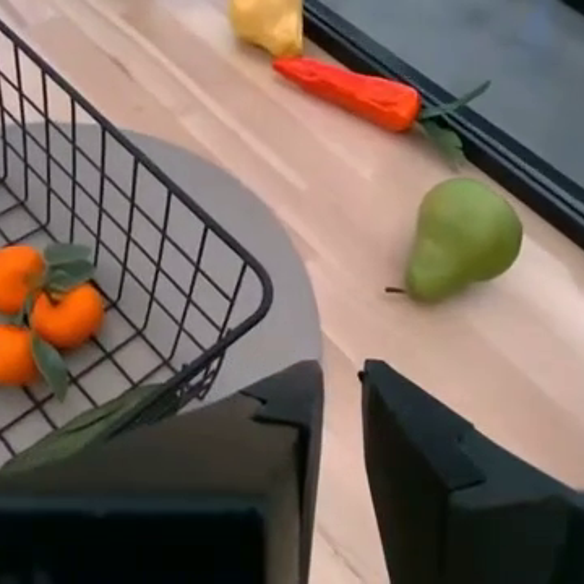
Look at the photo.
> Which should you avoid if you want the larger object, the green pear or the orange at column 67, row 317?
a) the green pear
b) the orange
b
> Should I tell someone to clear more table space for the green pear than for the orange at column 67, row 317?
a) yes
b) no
a
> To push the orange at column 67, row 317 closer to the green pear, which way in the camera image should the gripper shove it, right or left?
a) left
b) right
b
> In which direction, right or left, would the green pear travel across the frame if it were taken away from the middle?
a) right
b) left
a
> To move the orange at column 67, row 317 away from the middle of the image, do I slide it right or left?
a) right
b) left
b
